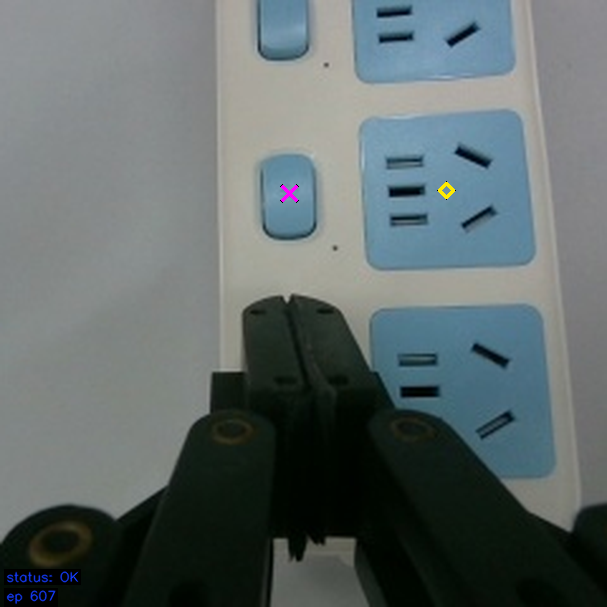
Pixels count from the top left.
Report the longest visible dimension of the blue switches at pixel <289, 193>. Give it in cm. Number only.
1.9

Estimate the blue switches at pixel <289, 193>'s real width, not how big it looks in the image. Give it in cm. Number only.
1.2

